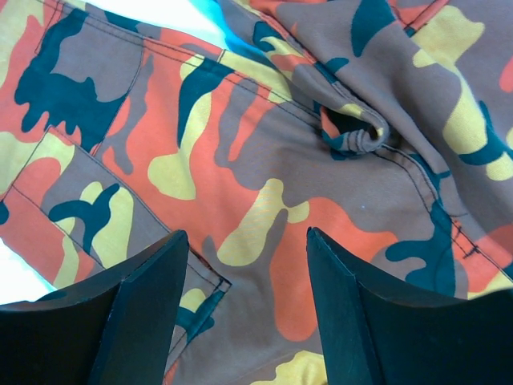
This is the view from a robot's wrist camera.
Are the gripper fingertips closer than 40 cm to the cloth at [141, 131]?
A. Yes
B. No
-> A. Yes
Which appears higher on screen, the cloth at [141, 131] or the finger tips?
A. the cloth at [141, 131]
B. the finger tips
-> A. the cloth at [141, 131]
